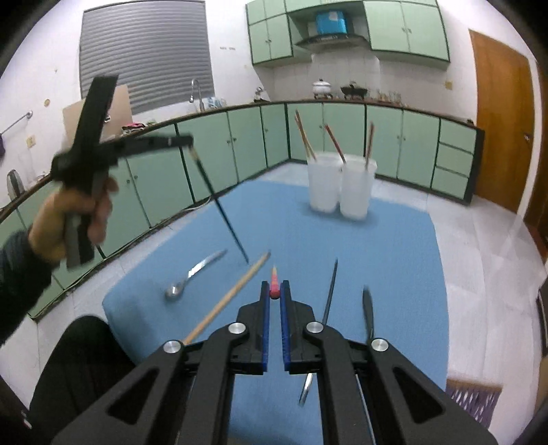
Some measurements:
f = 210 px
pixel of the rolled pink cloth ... not in this picture
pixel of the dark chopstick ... column 331, row 294
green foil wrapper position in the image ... not in this picture
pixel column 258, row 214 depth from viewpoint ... 0.506 m
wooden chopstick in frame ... 1
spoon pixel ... column 192, row 274
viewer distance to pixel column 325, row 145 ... 2.131 m
